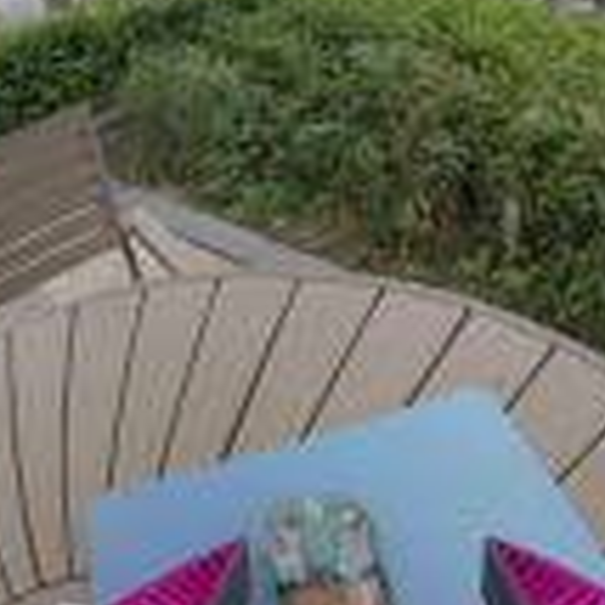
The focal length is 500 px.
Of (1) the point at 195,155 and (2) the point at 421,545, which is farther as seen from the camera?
(1) the point at 195,155

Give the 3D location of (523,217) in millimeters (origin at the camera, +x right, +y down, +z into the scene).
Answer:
(660, -274, 1390)

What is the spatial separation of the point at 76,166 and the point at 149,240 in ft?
0.73

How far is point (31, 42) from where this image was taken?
7.979 feet

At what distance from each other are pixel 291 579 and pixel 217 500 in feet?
0.26

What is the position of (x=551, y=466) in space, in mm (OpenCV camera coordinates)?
(143, 93, 250)

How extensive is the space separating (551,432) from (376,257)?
153.0 cm

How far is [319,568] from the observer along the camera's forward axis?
191 mm

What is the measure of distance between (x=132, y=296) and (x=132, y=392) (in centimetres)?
12.3

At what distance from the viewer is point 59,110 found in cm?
282.0

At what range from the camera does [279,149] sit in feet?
6.96

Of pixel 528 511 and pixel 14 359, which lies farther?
pixel 14 359

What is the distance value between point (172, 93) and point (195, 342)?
2223 mm

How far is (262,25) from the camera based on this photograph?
2.52 meters

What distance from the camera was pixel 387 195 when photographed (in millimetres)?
1708

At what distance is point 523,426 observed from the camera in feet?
0.91

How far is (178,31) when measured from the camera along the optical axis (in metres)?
3.14

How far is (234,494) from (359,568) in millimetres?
93

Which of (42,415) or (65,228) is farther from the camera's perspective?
(65,228)

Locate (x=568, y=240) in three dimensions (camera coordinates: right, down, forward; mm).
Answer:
(746, -196, 1260)

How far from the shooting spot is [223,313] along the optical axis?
39.8 cm

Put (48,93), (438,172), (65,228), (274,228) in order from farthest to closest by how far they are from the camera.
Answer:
1. (48,93)
2. (274,228)
3. (438,172)
4. (65,228)

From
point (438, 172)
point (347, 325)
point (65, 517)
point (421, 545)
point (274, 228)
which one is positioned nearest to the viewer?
point (421, 545)
